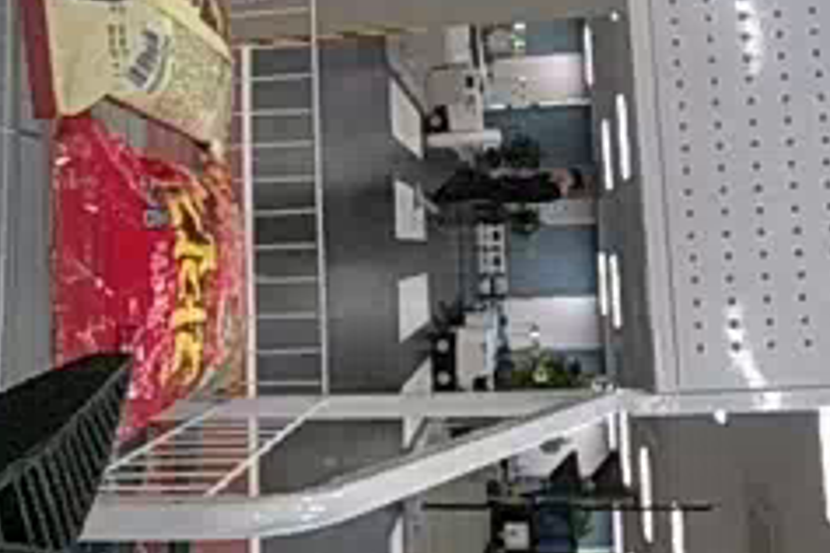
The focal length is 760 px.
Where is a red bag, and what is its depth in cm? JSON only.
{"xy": [148, 236], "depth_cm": 39.0}
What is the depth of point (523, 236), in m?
11.138
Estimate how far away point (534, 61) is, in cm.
914.5
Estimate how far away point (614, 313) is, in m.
10.741
